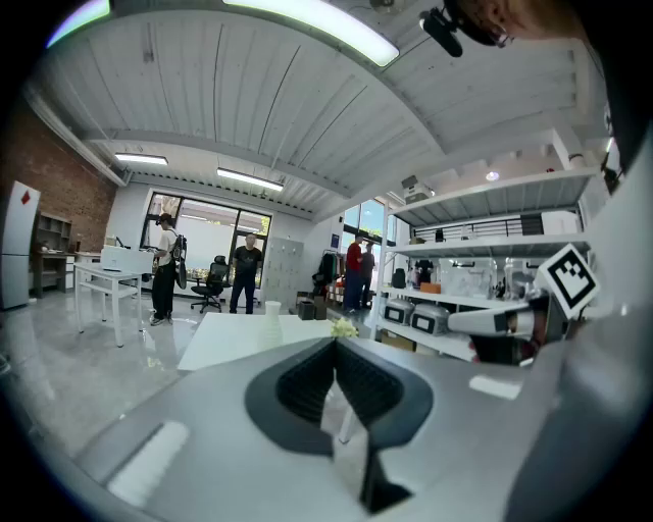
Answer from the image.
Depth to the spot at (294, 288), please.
13.1 feet
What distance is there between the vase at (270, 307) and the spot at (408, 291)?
3.9 feet
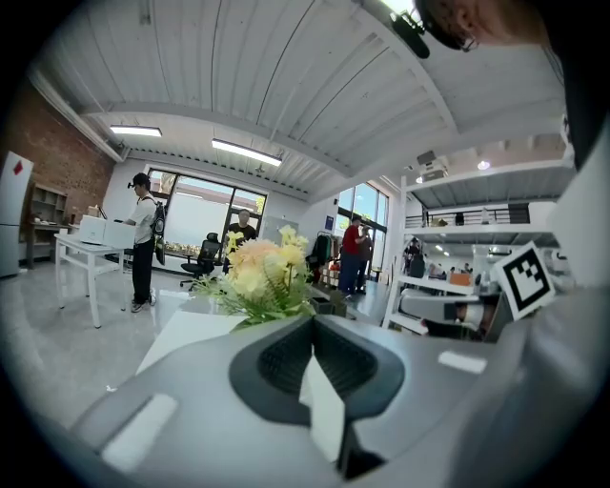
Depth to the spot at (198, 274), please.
8.4 feet
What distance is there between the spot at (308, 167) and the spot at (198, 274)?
10.8 feet
